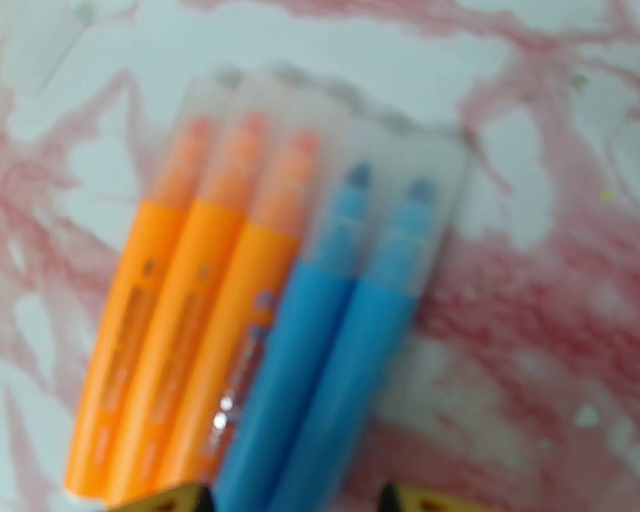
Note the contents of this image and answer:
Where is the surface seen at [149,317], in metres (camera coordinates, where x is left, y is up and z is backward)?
(0.043, -0.016, -0.117)

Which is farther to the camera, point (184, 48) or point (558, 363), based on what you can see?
point (184, 48)

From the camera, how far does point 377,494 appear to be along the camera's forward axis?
0.11 meters

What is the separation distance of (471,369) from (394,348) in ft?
0.07

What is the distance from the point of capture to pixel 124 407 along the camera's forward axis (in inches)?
4.58

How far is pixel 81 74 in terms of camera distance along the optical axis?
146mm

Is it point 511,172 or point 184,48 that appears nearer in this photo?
point 511,172

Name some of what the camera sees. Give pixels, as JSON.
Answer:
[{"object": "clear pen cap", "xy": [299, 166]}]

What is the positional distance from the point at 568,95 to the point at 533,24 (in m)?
0.02

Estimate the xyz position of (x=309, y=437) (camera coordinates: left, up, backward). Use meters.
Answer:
(0.002, -0.041, -0.103)

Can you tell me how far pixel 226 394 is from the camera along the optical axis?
4.31 inches

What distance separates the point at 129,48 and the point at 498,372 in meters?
0.15

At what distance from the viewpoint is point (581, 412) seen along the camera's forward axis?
10.0 centimetres

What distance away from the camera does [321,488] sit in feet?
0.34

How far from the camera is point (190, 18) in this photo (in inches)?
5.37

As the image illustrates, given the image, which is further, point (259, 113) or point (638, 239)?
point (259, 113)

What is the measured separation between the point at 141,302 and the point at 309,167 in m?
0.06

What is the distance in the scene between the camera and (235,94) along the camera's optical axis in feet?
0.41
